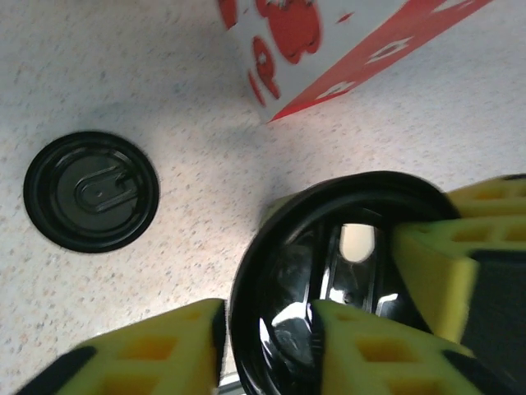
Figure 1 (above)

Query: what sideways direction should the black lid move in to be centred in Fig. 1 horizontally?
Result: right
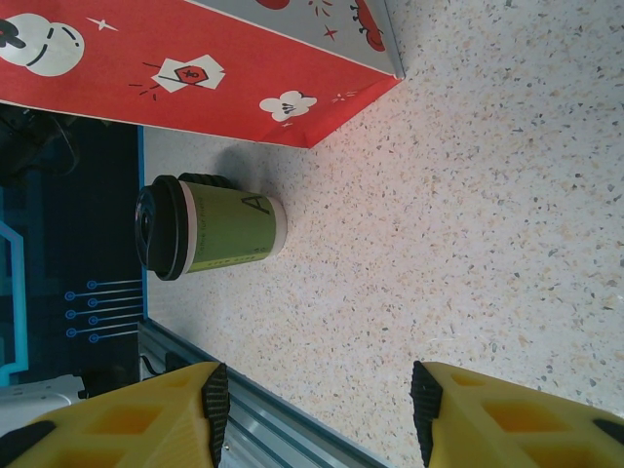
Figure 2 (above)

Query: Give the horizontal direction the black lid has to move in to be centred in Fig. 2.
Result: right
